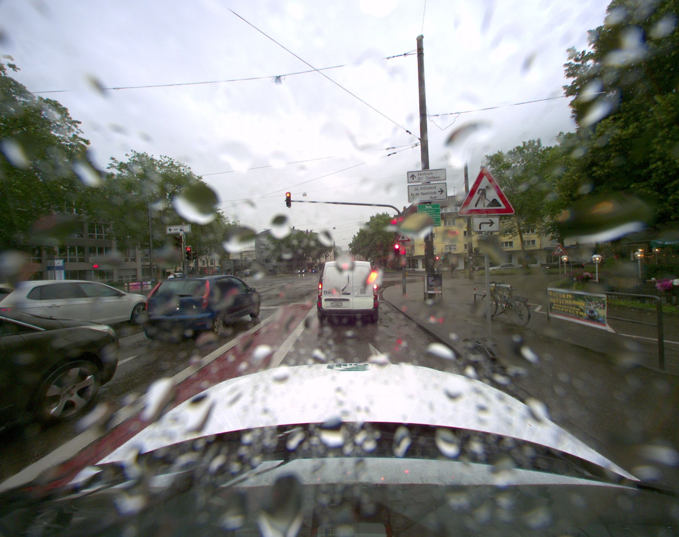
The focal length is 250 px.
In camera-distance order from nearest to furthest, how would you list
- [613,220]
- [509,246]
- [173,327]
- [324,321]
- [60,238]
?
1. [173,327]
2. [324,321]
3. [613,220]
4. [60,238]
5. [509,246]

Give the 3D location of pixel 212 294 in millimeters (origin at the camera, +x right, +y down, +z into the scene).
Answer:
(-3019, 618, 5838)

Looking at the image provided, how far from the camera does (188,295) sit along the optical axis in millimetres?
5646

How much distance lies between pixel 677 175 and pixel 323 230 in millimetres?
16461

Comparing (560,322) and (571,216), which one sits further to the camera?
(571,216)

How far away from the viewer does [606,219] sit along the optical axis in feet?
49.3

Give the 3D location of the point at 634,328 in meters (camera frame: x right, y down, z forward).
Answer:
(8.00, 1.68, 7.01)

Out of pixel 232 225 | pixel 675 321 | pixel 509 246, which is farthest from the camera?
pixel 232 225

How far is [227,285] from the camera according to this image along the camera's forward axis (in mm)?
5856

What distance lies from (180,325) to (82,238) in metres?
55.6

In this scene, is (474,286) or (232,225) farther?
(232,225)

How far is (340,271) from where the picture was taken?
23.0 feet

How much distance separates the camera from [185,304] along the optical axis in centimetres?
554

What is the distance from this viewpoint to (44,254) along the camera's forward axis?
40829 mm

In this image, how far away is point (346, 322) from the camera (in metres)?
6.84

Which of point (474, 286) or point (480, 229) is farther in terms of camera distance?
point (474, 286)

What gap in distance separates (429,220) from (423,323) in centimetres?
636

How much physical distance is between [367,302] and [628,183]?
16.5m

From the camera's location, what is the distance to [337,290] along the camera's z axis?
696 cm

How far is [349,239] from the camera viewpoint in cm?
694

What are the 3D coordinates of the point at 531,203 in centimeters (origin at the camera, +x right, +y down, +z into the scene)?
(2464, -819, 3335)

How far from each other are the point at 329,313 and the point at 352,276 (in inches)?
46.6

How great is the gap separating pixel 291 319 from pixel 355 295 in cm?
195
